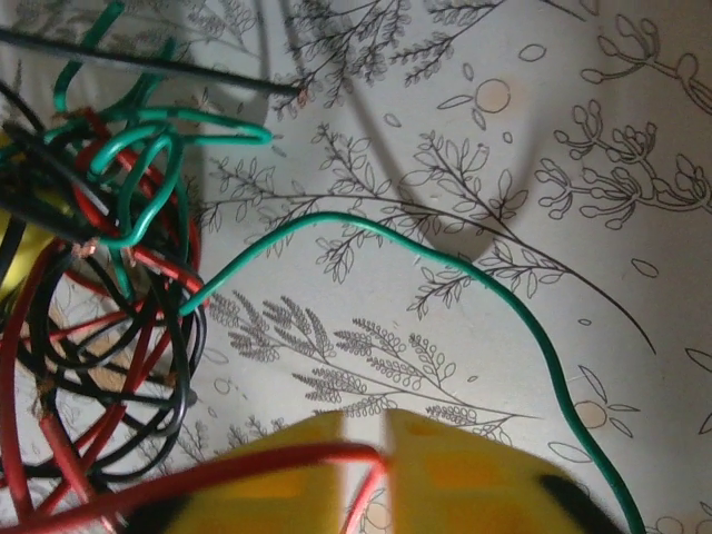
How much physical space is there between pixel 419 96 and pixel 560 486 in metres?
0.100

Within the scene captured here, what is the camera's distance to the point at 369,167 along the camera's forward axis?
0.128 meters

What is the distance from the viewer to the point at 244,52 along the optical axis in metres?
0.137

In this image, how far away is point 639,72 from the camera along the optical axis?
10.4cm

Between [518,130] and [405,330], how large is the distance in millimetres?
64

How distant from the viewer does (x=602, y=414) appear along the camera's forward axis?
0.378 feet

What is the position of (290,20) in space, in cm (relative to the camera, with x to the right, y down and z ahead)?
(-2.1, -7.5, 13.1)

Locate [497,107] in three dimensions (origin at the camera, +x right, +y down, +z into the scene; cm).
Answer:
(3.7, -4.2, 11.5)

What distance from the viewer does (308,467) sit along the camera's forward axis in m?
0.070

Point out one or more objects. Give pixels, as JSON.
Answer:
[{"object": "red cable", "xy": [221, 473]}, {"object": "green cable", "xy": [444, 261]}]

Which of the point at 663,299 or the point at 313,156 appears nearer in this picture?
the point at 663,299

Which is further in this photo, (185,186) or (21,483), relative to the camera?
(185,186)

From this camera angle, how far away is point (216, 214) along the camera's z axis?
5.81 inches

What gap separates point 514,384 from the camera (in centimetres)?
12.2

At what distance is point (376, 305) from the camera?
13.2 centimetres

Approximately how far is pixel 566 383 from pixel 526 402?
1.2 centimetres

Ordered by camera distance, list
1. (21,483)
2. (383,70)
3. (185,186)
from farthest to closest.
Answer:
(185,186) > (383,70) > (21,483)

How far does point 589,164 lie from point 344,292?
0.250 feet
